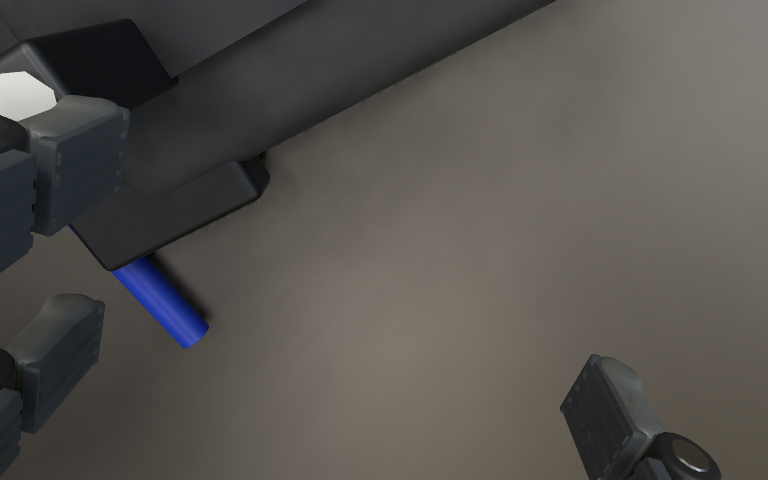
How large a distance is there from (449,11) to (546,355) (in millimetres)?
177

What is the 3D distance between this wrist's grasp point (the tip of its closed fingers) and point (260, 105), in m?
0.09

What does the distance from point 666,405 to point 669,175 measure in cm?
13.0

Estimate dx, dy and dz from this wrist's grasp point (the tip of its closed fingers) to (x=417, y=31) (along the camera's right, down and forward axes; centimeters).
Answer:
(1.9, -9.1, 4.1)

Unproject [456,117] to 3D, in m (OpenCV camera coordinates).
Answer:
(0.030, -0.051, 0.237)

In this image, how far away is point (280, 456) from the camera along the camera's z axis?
0.32 metres

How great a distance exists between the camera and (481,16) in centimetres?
19.3

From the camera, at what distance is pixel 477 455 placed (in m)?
0.32

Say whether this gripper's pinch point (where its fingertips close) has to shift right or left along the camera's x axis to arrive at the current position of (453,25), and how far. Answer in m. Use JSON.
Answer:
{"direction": "right", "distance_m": 0.031}

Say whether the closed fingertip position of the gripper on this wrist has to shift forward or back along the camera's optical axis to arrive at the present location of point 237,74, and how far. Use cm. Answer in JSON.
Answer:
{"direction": "forward", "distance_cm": 4.9}

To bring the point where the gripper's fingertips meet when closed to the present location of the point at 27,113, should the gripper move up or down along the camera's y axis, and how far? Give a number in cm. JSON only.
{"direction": "up", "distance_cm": 5.1}

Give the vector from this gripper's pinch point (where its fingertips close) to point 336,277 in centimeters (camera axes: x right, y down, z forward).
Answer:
(-1.5, -0.3, 11.8)

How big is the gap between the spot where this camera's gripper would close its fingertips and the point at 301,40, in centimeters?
10.1

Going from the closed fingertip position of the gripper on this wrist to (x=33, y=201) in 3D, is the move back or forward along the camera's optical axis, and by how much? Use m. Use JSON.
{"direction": "back", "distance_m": 0.053}

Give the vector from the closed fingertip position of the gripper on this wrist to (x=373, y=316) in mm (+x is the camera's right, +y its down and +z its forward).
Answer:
(3, 17, 128)

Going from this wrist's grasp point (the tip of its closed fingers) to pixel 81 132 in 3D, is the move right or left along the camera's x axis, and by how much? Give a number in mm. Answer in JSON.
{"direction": "left", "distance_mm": 51}

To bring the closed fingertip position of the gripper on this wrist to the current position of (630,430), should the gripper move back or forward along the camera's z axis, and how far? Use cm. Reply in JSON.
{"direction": "back", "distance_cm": 2.2}

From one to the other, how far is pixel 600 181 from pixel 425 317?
0.10 meters

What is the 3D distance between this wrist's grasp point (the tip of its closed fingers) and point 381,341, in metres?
0.14

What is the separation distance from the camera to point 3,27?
201mm
